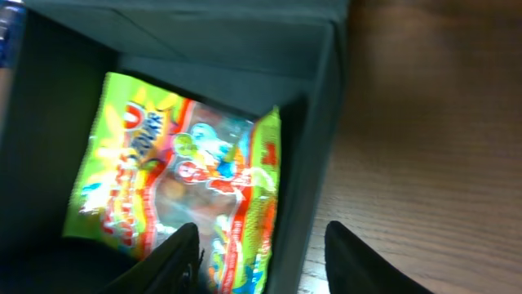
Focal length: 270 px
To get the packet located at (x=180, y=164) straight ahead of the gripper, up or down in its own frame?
down
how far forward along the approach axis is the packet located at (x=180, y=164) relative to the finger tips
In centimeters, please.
10 centimeters
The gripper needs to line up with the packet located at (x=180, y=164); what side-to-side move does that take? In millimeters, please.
left: 58 millimeters
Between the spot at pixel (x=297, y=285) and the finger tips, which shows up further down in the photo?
the spot at pixel (x=297, y=285)
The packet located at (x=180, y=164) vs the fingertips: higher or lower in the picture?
higher
